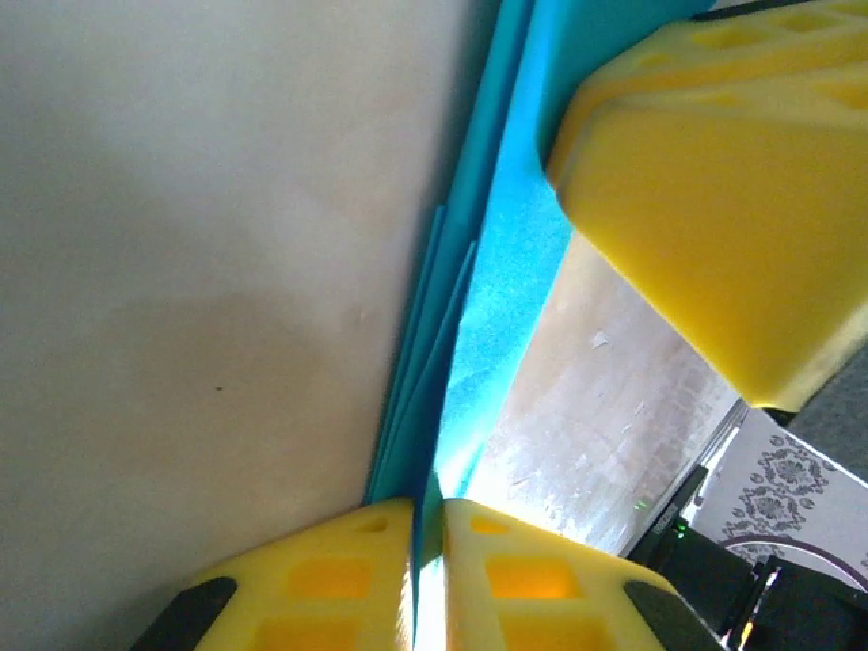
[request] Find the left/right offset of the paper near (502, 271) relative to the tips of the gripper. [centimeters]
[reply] Right: 1.1 centimeters
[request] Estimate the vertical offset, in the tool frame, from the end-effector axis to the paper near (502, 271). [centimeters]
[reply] Up: 4.4 centimeters
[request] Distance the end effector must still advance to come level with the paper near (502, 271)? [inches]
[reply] 0.4 inches
